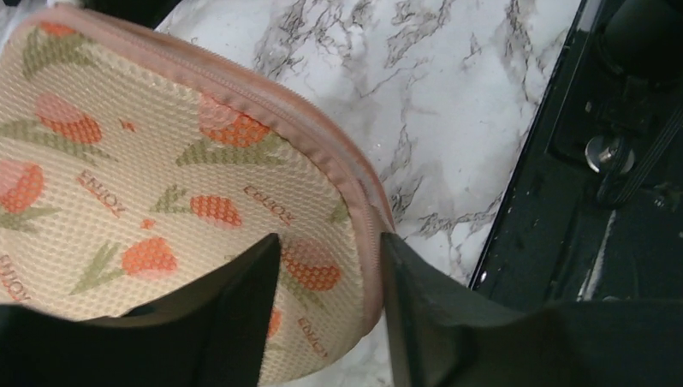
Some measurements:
How far back is pixel (418, 124) relative to pixel (184, 62), as seen by the camera? In cm, please.
=> Roughly 16.5 centimeters.
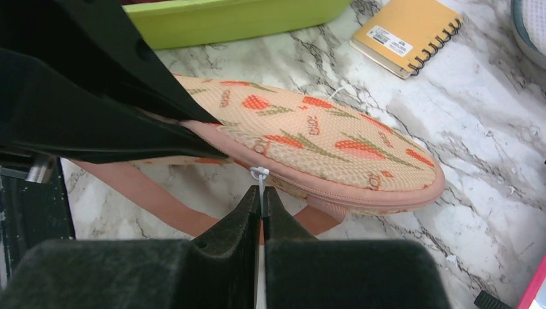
How far back is pixel (489, 164) relative to pixel (371, 170), as seen by the camera? In cm, please.
=> Roughly 12.2 centimeters.
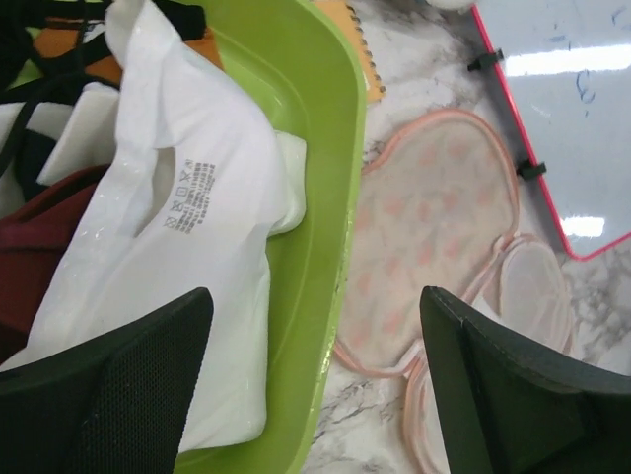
How far back is pixel (561, 228) relative to pixel (361, 251), as seen by the camera? In cm, please.
=> Roughly 13.6 centimeters.
